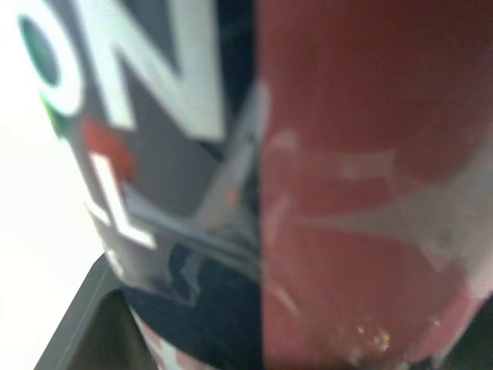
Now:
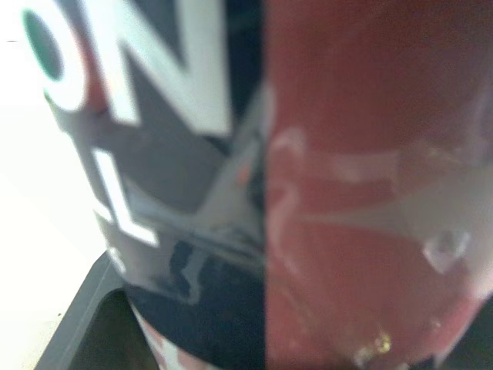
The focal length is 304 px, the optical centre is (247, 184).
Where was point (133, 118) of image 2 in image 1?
moved
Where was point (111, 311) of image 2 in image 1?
on the gripper
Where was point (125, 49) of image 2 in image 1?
moved
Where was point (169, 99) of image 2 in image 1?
moved
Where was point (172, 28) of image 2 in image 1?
moved
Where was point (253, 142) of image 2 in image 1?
moved
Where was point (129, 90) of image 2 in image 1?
moved
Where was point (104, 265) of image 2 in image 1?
on the gripper
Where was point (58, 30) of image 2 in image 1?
moved
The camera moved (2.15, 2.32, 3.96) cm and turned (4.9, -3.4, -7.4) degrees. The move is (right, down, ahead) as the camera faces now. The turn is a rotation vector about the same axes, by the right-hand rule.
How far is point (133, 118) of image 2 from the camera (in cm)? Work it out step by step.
Match in image 1: it moved, so can't triangulate
Depth ≈ 4.2 cm
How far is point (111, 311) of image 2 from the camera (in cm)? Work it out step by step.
Match in image 1: it moves with the camera, so can't triangulate
Depth ≈ 6.2 cm
